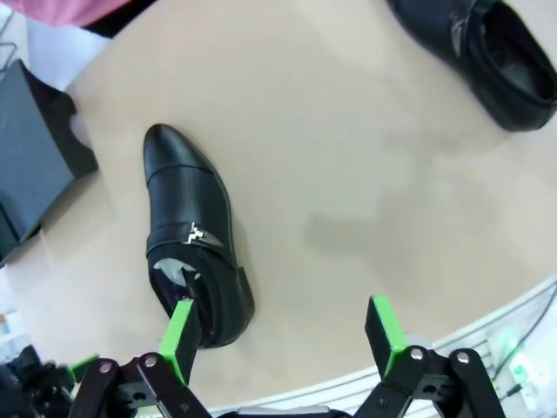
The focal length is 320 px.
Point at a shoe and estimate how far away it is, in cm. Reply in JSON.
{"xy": [192, 263], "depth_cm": 30.3}
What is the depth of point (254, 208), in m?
0.369
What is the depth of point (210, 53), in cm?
36.5
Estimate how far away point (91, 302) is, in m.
0.466
